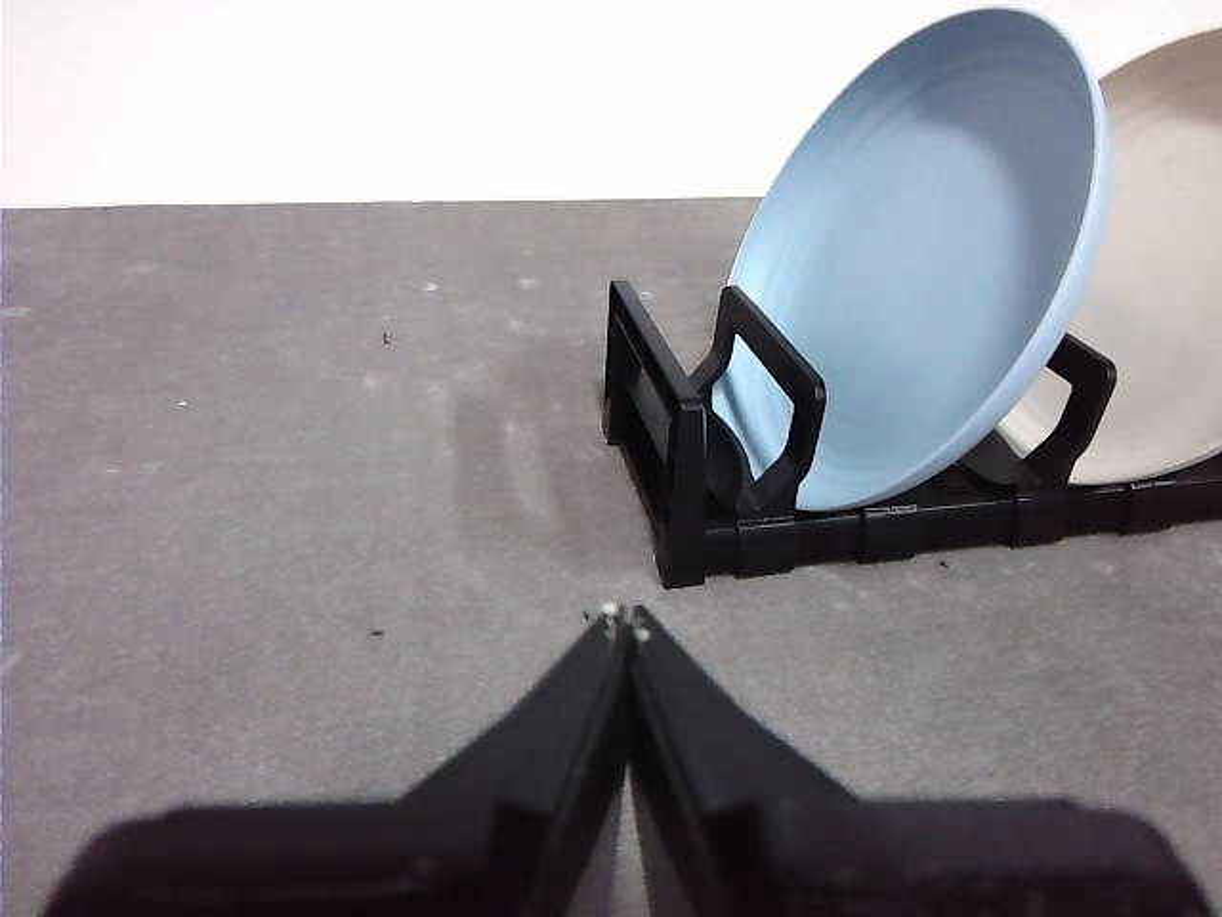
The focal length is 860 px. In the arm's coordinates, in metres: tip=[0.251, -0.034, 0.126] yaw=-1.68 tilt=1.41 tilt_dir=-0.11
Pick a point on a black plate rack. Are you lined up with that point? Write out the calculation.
Black plate rack: at (697, 480)
Going straight down, the gripper lands: below the picture
Gap right in the picture ≈ 0.029 m
Gap up in the picture ≈ 0.159 m
Picture right, in the arm's axes = (cos(yaw), sin(yaw)) = (cos(-1.68), sin(-1.68)) = (-0.109, -0.994)
Picture up, in the arm's axes = (-sin(yaw), cos(yaw)) = (0.994, -0.109)
Move = gap right * picture right + gap up * picture up = 0.029 * (-0.109, -0.994) + 0.159 * (0.994, -0.109) = (0.155, -0.046) m
Goal = tip + move = (0.251, -0.034) + (0.155, -0.046) = (0.406, -0.080) m
Length of the move = sqrt(0.155^2 + (-0.046)^2) = 0.162 m
Lined up (within 0.02 m)? 0.162 >= 0.02, so no
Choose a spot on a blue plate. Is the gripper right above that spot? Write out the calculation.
Blue plate: at (927, 251)
Going straight down, the gripper lands: below the picture
Gap right in the picture ≈ 0.120 m
Gap up in the picture ≈ 0.240 m
Picture right, in the arm's axes = (cos(yaw), sin(yaw)) = (cos(-1.68), sin(-1.68)) = (-0.109, -0.994)
Picture up, in the arm's axes = (-sin(yaw), cos(yaw)) = (0.994, -0.109)
Move = gap right * picture right + gap up * picture up = 0.120 * (-0.109, -0.994) + 0.240 * (0.994, -0.109) = (0.225, -0.145) m
Goal = tip + move = (0.251, -0.034) + (0.225, -0.145) = (0.476, -0.179) m
Length of the move = sqrt(0.225^2 + (-0.145)^2) = 0.268 m
Lined up (within 0.02 m)? 0.268 >= 0.02, so no
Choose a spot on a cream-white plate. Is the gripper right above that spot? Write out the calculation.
Cream-white plate: at (1156, 251)
Going straight down, the gripper lands: below the picture
Gap right in the picture ≈ 0.232 m
Gap up in the picture ≈ 0.274 m
Picture right, in the arm's axes = (cos(yaw), sin(yaw)) = (cos(-1.68), sin(-1.68)) = (-0.109, -0.994)
Picture up, in the arm's axes = (-sin(yaw), cos(yaw)) = (0.994, -0.109)
Move = gap right * picture right + gap up * picture up = 0.232 * (-0.109, -0.994) + 0.274 * (0.994, -0.109) = (0.247, -0.260) m
Goal = tip + move = (0.251, -0.034) + (0.247, -0.260) = (0.498, -0.294) m
Length of the move = sqrt(0.247^2 + (-0.260)^2) = 0.359 m
Lined up (within 0.02 m)? 0.359 >= 0.02, so no
